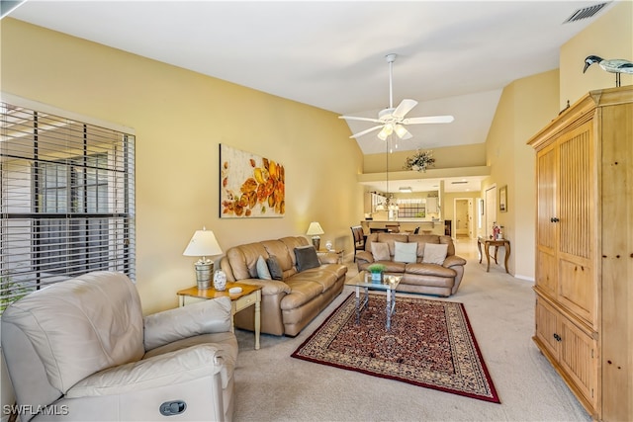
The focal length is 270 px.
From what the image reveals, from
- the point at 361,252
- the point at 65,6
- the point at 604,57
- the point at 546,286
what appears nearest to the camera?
the point at 65,6

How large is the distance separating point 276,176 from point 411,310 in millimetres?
2843

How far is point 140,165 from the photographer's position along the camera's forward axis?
8.68 ft

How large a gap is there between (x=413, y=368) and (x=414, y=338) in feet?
1.87

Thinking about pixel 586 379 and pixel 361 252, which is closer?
pixel 586 379

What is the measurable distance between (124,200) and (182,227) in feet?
2.09

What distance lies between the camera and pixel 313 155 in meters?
5.66

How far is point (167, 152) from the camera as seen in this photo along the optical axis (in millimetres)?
2893

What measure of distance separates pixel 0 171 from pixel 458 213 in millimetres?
14737

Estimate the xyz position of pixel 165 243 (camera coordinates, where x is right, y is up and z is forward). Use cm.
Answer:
(-157, -34, 284)

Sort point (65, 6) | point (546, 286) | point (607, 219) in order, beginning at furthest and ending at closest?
point (546, 286) > point (65, 6) > point (607, 219)

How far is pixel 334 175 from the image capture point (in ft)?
22.1

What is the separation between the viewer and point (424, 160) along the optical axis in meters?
7.93

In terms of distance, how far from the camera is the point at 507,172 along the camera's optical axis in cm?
572

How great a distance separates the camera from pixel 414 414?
5.92 ft

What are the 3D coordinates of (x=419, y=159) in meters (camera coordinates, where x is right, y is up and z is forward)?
(3.01, 1.50, 7.95)

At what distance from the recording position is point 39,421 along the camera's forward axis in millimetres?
1216

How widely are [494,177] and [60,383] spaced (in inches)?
321

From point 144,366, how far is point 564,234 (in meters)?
2.86

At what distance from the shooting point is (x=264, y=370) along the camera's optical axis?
2.31 m

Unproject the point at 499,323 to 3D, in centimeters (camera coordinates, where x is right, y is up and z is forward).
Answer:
(218, -134, 324)

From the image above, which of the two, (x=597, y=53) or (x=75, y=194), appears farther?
(x=597, y=53)

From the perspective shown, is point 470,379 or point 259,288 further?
point 259,288
